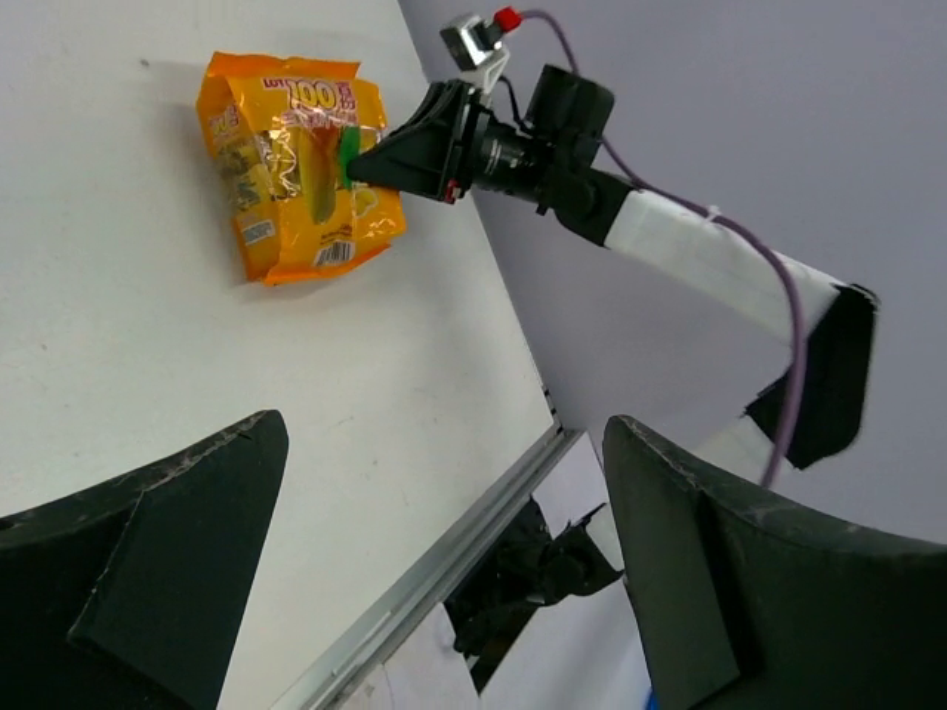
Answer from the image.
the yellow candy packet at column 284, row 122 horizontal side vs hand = left
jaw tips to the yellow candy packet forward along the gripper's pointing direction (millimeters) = 332
